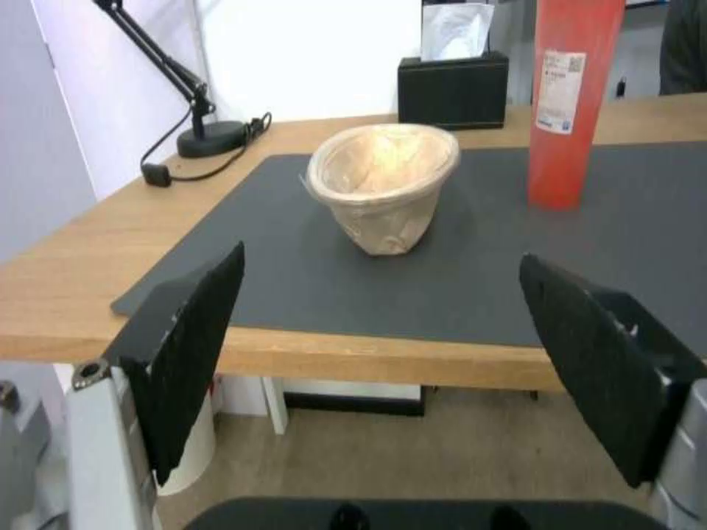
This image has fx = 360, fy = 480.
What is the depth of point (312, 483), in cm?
103.7
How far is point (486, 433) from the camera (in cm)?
111.0
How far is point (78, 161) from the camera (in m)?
0.953
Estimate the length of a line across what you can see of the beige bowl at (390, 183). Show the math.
True size ≈ 13.5 cm
Edge pixels: (317, 149), (435, 205)
Size in the image = √((435 − 317)² + (205 − 149)²) = 131 px
